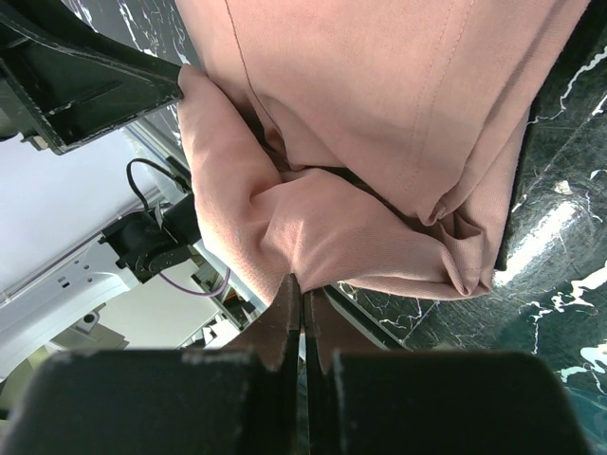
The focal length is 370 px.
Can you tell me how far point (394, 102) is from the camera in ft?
0.540

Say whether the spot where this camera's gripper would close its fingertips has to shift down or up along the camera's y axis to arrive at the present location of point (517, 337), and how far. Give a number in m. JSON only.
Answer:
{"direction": "down", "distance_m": 0.044}

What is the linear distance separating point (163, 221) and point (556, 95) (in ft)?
1.602

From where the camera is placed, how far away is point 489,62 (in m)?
0.121

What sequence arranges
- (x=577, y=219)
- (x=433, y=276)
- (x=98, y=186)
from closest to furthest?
1. (x=577, y=219)
2. (x=433, y=276)
3. (x=98, y=186)

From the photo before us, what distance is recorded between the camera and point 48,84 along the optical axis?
223mm

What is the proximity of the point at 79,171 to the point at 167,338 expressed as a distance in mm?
1922

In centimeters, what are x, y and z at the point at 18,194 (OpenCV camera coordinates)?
(-51.4, -6.6, 65.3)

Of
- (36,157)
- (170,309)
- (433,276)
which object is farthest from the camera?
(170,309)

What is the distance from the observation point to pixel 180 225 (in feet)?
1.691

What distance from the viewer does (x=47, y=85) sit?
0.223 m

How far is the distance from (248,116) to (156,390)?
0.814ft

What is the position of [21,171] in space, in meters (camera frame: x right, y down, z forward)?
(-0.491, -0.104, 0.631)

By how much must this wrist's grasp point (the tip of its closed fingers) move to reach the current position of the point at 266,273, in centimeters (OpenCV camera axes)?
(-1.6, -0.1, 1.5)

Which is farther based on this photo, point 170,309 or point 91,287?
point 170,309

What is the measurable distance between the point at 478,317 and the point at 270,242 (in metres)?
0.152

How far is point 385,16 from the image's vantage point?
142 millimetres

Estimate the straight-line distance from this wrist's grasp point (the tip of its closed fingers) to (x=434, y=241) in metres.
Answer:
0.067

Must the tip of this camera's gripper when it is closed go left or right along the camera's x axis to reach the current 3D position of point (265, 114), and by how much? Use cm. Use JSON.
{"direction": "left", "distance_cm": 2.6}

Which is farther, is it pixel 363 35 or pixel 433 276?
pixel 433 276

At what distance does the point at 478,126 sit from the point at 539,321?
0.397 feet

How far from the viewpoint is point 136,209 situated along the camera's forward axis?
855 millimetres

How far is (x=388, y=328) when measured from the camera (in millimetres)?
368

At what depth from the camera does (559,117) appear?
123 mm

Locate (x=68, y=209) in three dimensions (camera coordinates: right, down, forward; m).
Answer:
(-0.482, -0.046, 0.743)

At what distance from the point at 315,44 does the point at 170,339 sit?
8.265ft

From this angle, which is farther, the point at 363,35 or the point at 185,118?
the point at 185,118
